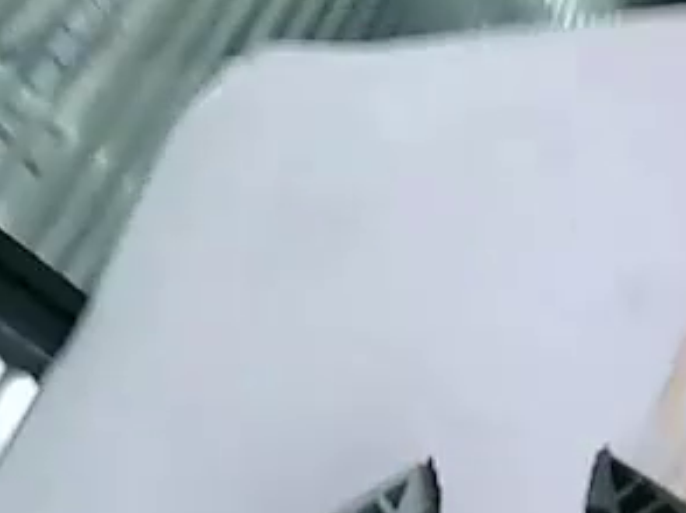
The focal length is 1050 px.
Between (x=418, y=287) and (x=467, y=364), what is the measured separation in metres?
0.047

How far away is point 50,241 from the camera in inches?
25.61

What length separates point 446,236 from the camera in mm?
435

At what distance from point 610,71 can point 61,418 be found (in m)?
0.296

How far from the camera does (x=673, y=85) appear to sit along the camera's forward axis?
1.339 ft

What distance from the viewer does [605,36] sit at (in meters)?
0.444

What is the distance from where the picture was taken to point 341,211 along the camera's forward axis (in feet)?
1.573

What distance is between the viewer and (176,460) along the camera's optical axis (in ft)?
1.499

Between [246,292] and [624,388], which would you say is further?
[246,292]

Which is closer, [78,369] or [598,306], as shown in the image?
[598,306]

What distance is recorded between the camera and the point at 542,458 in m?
0.356

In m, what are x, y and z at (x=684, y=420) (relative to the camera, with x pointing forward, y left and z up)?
(0.333, -0.112, -0.054)

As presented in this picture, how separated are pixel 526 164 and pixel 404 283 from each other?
0.231ft

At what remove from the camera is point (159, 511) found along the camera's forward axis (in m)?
0.447

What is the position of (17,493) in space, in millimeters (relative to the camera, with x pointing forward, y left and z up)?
(503, 145, -108)

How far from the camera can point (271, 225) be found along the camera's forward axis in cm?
50.1

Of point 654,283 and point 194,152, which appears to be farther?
point 194,152

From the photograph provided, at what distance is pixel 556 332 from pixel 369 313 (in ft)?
0.290

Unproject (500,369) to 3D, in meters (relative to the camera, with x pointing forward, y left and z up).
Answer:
(0.385, -0.058, -0.042)

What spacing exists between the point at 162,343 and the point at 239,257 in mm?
52

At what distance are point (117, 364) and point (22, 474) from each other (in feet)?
0.212
